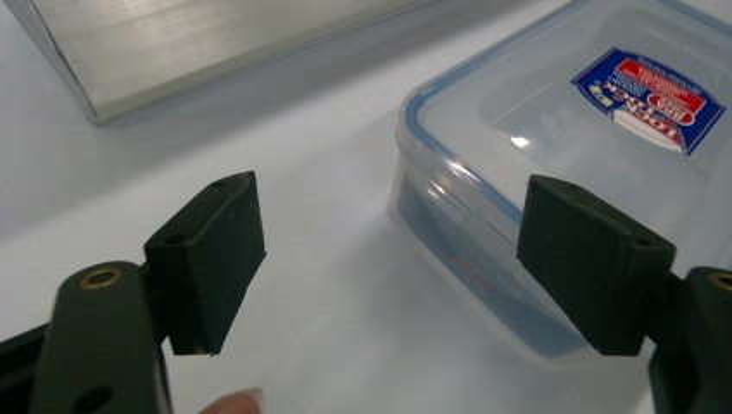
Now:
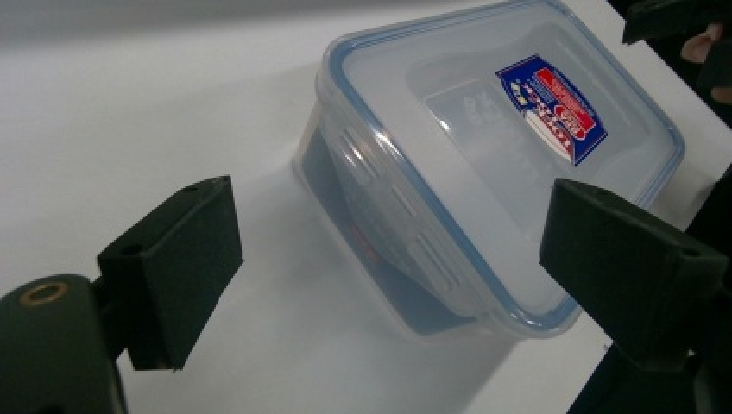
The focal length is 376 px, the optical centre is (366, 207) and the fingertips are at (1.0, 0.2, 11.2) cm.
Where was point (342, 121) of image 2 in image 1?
[428, 169]
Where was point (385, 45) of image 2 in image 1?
[454, 87]
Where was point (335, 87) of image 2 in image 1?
[415, 139]
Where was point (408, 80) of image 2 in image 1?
[480, 113]
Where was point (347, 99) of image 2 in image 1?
[428, 147]
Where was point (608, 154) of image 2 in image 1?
[728, 132]
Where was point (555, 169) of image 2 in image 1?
[662, 165]
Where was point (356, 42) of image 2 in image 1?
[426, 91]
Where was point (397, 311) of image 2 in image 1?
[518, 336]
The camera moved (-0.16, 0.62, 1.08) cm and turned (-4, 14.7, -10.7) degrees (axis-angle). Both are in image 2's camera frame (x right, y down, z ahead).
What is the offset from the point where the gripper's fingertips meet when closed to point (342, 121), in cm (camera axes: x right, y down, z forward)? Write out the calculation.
In image 1: (428, 169)
Lens distortion: small
Corrected for the turn = (428, 169) rotated by (4, -14.7, 10.7) degrees = (340, 146)
Disparity in y = 146 - 121 = 25 px
Pixels from centre = 146 - 207 = -61 px
Depth = (focal length * move down - pixels from centre * move ahead) / disparity = (376 * 0.62 - (-61) * 1.08) / 25 = (233.12 - (-65.88)) / 25 = 299 / 25 = 12.0 cm
Right of the camera = (x - centre x) * depth / focal length = (342 - 366) * 12.0 / 376 = -0.8 cm
Down from the camera = (y - centre y) * depth / focal length = (121 - 207) * 12.0 / 376 = -2.7 cm
Offset = (right, down, depth) - fingertips = (-0.8, -2.7, 12.0) - (1.0, 0.2, 11.2) = (-1.8, -2.9, 0.8) cm
Between the fingers? no
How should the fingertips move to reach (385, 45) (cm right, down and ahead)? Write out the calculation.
In image 1: (454, 87)
Lens distortion: small
Corrected for the turn = (454, 87) rotated by (4, -14.7, 10.7) degrees = (380, 72)
Disparity in y = 72 - 45 = 27 px
Pixels from centre = 72 - 207 = -135 px
Depth = (focal length * move down - pixels from centre * move ahead) / disparity = (376 * 0.62 - (-135) * 1.08) / 27 = (233.12 - (-145.8)) / 27 = 378.92 / 27 = 14.0 cm
Right of the camera = (x - centre x) * depth / focal length = (385 - 366) * 14.0 / 376 = 0.7 cm
Down from the camera = (y - centre y) * depth / focal length = (45 - 207) * 14.0 / 376 = -6.0 cm
Offset = (right, down, depth) - fingertips = (0.7, -6.0, 14.0) - (1.0, 0.2, 11.2) = (-0.3, -6.2, 2.8) cm
Between the fingers? no
